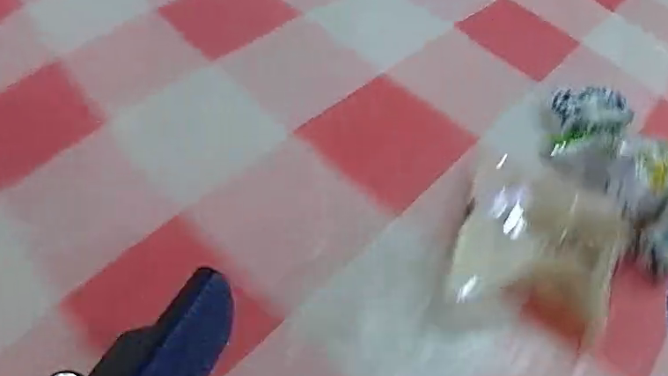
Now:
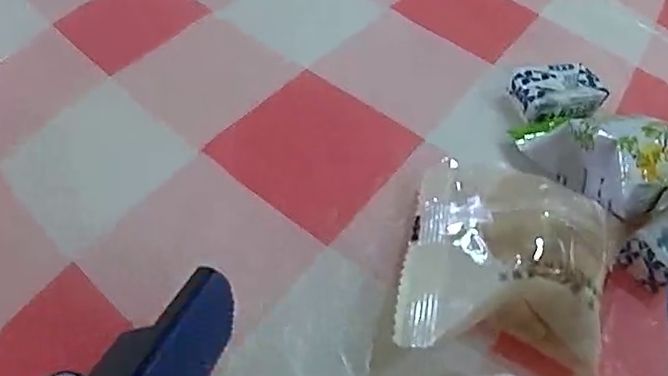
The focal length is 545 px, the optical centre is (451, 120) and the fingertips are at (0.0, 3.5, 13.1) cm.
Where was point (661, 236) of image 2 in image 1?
[664, 234]
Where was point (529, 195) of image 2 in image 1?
[560, 192]
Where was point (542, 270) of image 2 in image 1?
[565, 252]
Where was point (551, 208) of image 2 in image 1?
[577, 203]
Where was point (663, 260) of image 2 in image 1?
[665, 254]
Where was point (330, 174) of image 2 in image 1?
[401, 160]
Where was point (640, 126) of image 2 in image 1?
[656, 145]
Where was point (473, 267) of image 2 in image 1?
[512, 243]
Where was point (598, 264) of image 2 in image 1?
[611, 251]
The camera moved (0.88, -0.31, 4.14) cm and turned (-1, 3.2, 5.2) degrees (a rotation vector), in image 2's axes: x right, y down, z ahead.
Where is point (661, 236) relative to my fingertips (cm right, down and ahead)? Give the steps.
Same point in image 1: (664, 234)
Lens distortion: significant, but it mostly cancels in the depth
Without the rotation = (664, 234) rotated by (1, -3.2, -5.2) degrees = (638, 204)
Shift in y = 204 − 236 = -32 px
Pixels from centre = 204 − 120 = 84 px
Depth = (focal length × move down − pixels from centre × move ahead) ÷ shift = (545 × (-0.31) − 84 × 4.14) ÷ (-32) = (-168.95 − 347.76) ÷ (-32) = -516.71 ÷ (-32) = 16.1 cm
Right of the camera ≈ 6.7 cm
Down from the camera ≈ 3.7 cm
From the fingertips = (right, down, depth) − fingertips = (6.7, 3.7, 16.1) − (0.0, 3.5, 13.1) = (6.7, 0.2, 3.0) cm
Between the fingers? no
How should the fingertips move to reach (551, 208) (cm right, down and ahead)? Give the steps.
Same point in image 1: (577, 203)
Lens distortion: small
Without the rotation = (577, 203) rotated by (1, -3.2, -5.2) degrees = (552, 182)
Shift in y = 182 − 208 = -26 px
Pixels from centre = 182 − 120 = 62 px
Depth = (focal length × move down − pixels from centre × move ahead) ÷ shift = (545 × (-0.31) − 62 × 4.14) ÷ (-26) = (-168.95 − 256.68) ÷ (-26) = -425.63 ÷ (-26) = 16.4 cm
Right of the camera = (x − centre x) × depth ÷ focal length = (551 − 451) × 16.4 ÷ 545 = 3.0 cm
Down from the camera = (y − centre y) × depth ÷ focal length = (208 − 120) × 16.4 ÷ 545 = 2.6 cm
From the fingertips = (right, down, depth) − fingertips = (3.0, 2.6, 16.4) − (0.0, 3.5, 13.1) = (3.0, -0.9, 3.3) cm
Between the fingers? no
